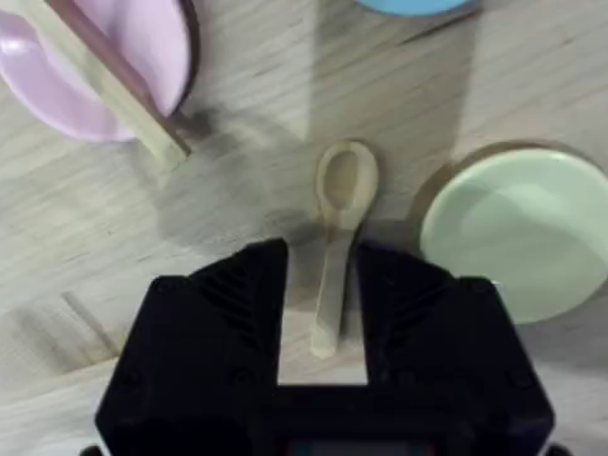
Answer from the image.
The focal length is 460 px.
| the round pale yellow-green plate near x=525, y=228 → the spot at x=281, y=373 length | 5.6 inches |
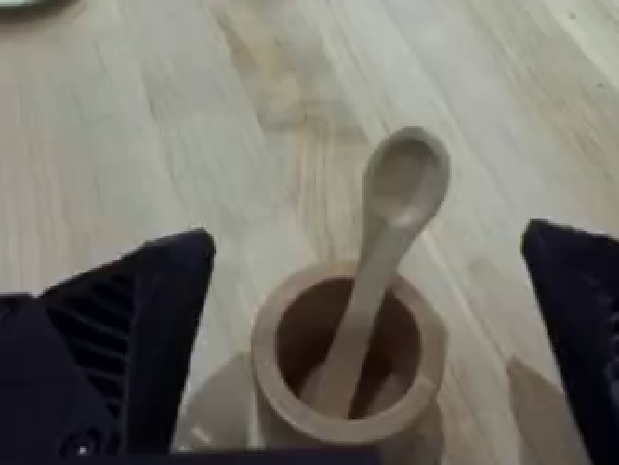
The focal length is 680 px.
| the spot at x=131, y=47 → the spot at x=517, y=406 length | 9.8 inches |
